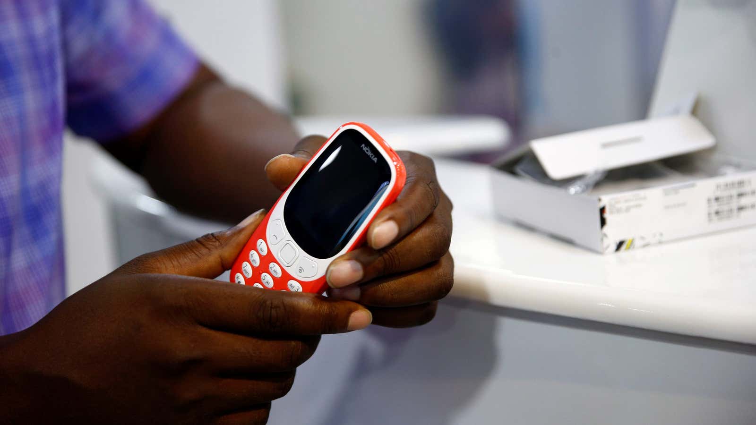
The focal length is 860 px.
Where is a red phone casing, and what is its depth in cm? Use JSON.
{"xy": [268, 258], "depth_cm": 44.9}
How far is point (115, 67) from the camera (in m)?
0.774
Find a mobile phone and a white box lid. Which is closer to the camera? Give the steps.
Mobile phone: pixel (322, 212), depth ≈ 43.9 cm
White box lid: pixel (621, 145), depth ≈ 53.6 cm
Comparison: 43.9 < 53.6
Answer: mobile phone
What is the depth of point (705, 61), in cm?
55.9
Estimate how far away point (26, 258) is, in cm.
64.9
